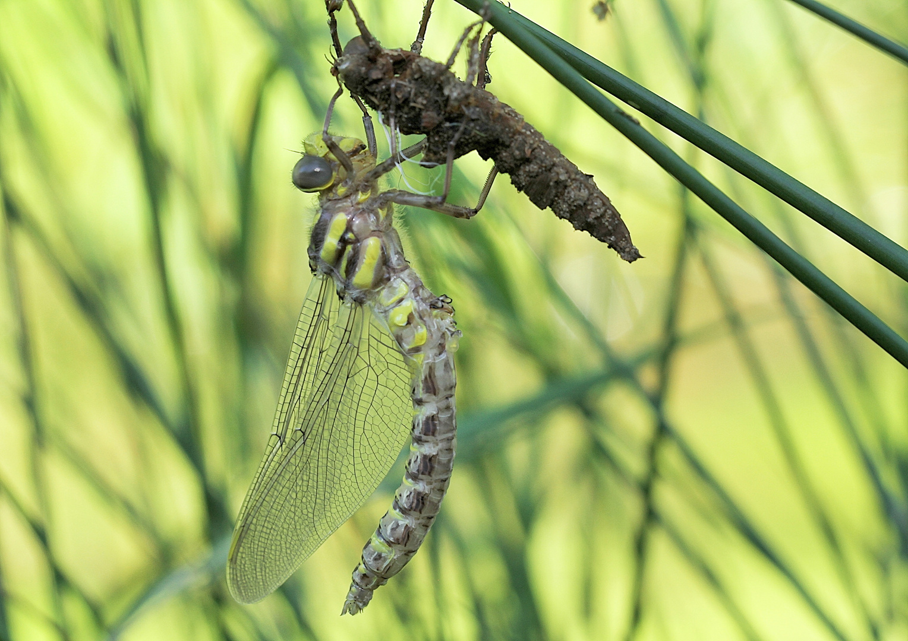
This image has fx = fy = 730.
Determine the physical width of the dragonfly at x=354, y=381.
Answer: 0.020 m
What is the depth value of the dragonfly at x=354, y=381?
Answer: 0.088 m
